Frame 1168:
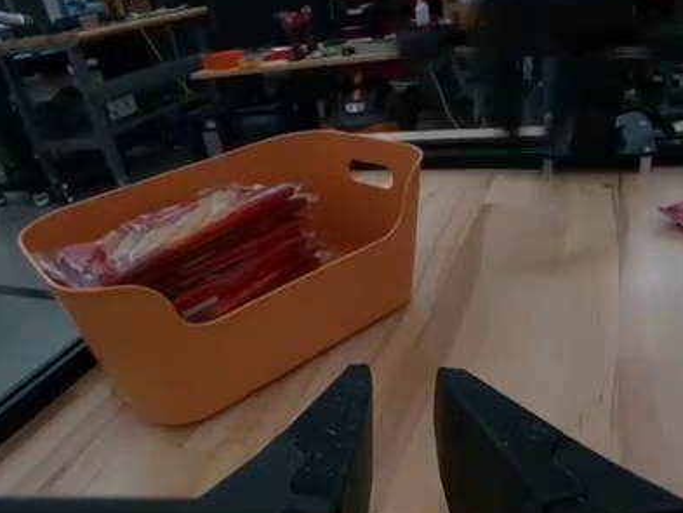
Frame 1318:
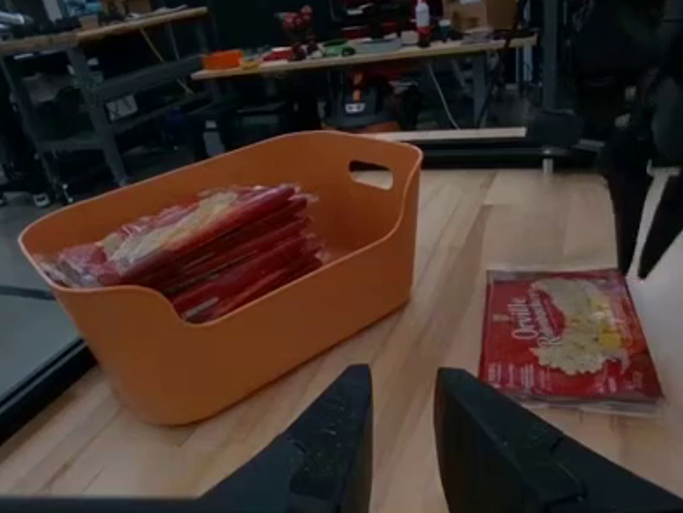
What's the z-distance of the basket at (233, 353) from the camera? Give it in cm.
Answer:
36.1 cm.
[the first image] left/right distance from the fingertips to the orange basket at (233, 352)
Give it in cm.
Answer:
9.1 cm to the left.
